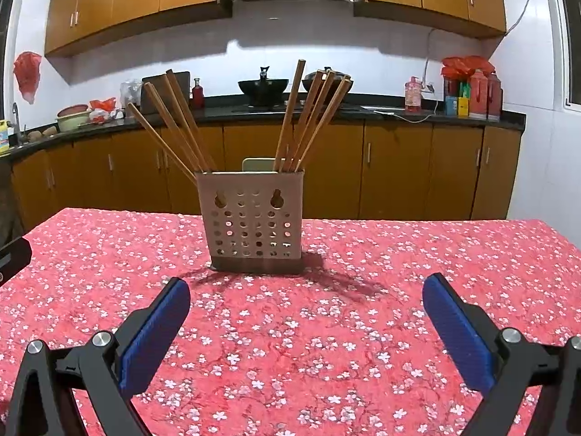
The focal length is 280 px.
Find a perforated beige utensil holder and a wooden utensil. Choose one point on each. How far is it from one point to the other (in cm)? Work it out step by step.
Perforated beige utensil holder: pixel (250, 212), depth ≈ 33.7 cm
Wooden utensil: pixel (283, 140), depth ≈ 29.5 cm
Offset in the image plane ≈ 9.0 cm
Depth offset = 33.7 - 29.5 = 4.2 cm
Straight-line distance = √(offset in the image plane² + depth offset²) = √(9.0² + 4.2²) = 9.9 cm
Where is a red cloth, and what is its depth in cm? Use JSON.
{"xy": [326, 372], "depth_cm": 22.1}
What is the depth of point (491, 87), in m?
1.559
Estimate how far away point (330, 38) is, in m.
1.773
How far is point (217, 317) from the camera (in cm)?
28.4
